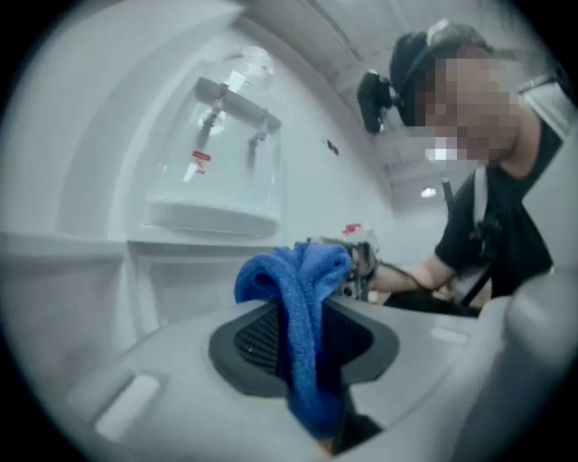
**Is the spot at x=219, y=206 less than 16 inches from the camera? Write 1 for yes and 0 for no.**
1

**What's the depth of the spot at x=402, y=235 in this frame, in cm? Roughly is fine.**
about 326 centimeters

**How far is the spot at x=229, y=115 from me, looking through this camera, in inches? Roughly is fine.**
about 10 inches

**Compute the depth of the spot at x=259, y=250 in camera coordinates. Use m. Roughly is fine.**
about 0.30 meters

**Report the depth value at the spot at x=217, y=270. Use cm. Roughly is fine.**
about 24 centimeters

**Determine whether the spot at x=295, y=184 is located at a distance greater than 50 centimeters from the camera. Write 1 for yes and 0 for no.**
1

